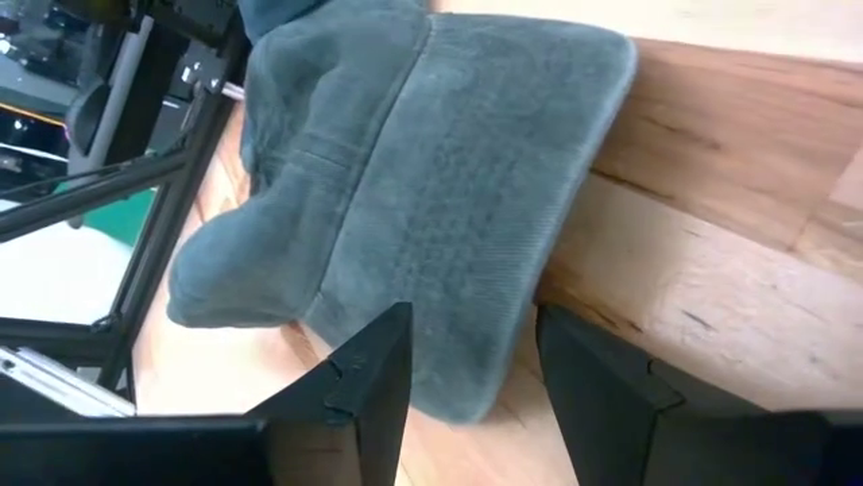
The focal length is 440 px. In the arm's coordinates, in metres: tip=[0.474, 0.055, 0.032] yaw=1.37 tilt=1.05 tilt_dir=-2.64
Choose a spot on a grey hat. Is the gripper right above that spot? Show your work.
Grey hat: pixel (429, 116)
Spot straight below the gripper: (497, 320)
Error right in the picture ~ -0.013 m
Error up in the picture ~ 0.064 m
Picture right, in the arm's axes = (cos(yaw), sin(yaw)) = (cos(1.37), sin(1.37)) = (0.199, 0.980)
Picture up, in the arm's axes = (-sin(yaw), cos(yaw)) = (-0.980, 0.199)
Move = error right * picture right + error up * picture up = -0.013 * (0.199, 0.980) + 0.064 * (-0.980, 0.199) = (-0.065, 0.000) m
Goal = tip + move = (0.474, 0.055) + (-0.065, 0.000) = (0.409, 0.055) m
Length of the move = sqrt((-0.065)**2 + 0.000**2) = 0.065 m
Lined up (within 0.02 m)? 0.065 >= 0.02, so no
